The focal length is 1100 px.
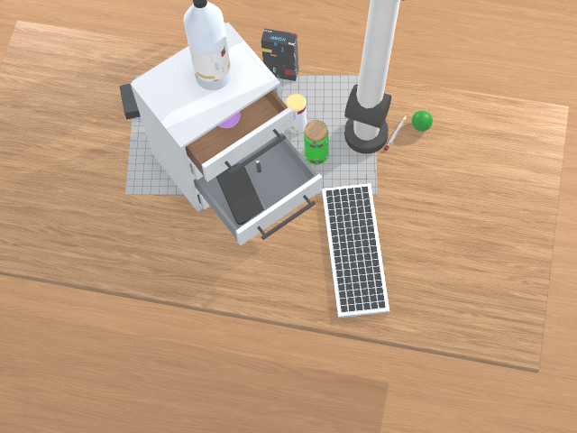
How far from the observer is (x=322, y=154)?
288.3 centimetres

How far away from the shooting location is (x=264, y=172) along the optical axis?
9.240 ft

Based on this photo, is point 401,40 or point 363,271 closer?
point 363,271

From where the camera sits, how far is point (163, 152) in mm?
2803

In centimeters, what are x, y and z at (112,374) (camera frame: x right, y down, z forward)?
(-56.9, 51.1, 353.7)

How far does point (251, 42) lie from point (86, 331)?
122.9 centimetres

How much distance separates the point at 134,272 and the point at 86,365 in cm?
84.4

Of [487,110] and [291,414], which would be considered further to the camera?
[291,414]

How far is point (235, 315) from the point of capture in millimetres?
2776

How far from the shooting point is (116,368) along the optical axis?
11.632ft

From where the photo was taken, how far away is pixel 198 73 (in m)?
2.57

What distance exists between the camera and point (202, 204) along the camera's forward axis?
112.44 inches

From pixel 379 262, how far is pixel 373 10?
2.140ft

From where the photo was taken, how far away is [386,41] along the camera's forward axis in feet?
8.51

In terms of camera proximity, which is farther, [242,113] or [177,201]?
[177,201]

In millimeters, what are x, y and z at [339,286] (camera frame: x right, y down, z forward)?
(129, 177, 2773)

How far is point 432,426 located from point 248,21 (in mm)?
1640
